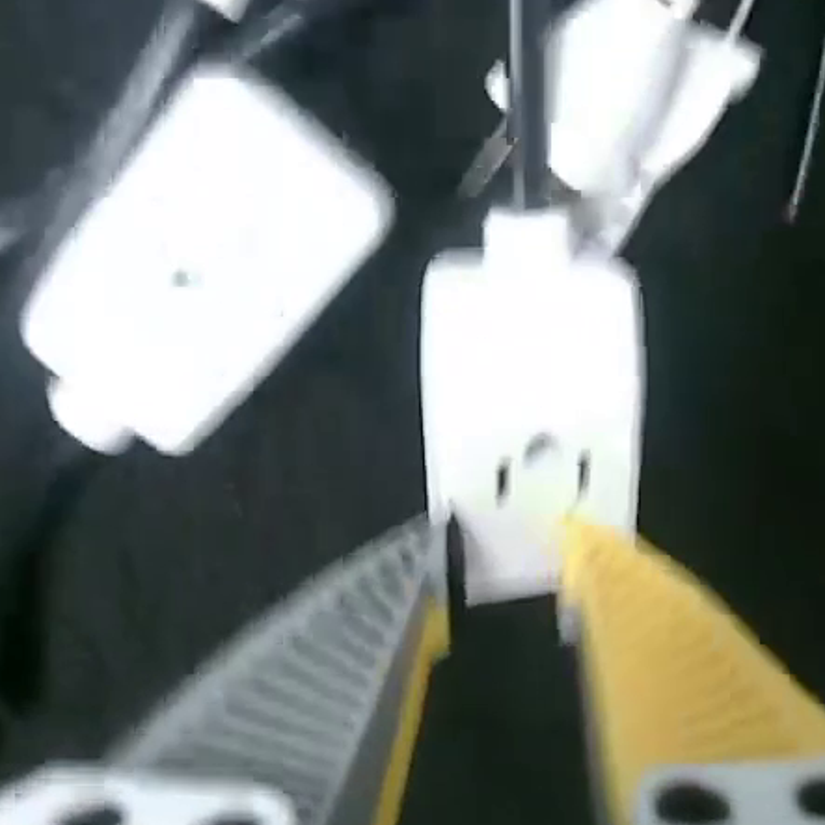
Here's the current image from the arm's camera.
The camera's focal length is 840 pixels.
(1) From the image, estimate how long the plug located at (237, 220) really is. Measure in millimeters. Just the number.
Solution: 53
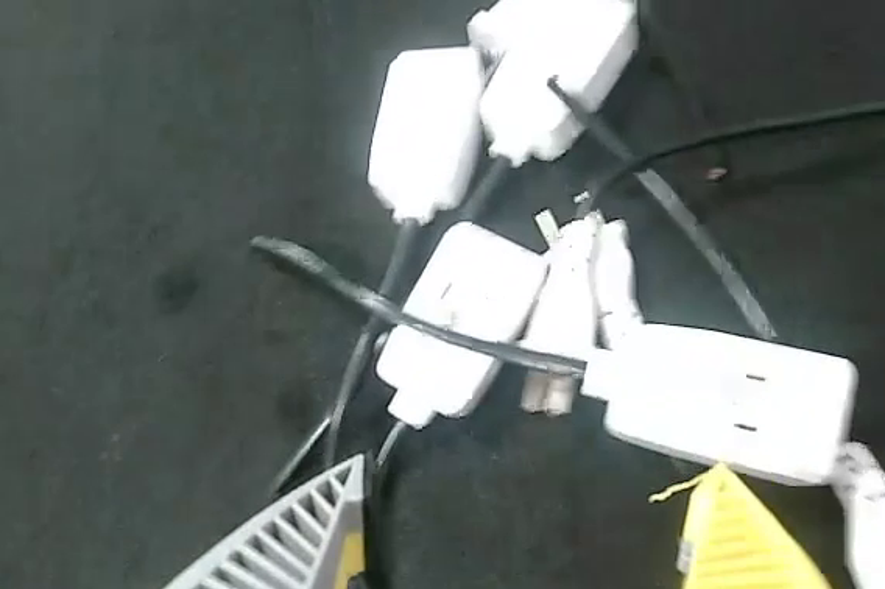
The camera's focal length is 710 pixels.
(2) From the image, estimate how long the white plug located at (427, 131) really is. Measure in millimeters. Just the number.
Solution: 55
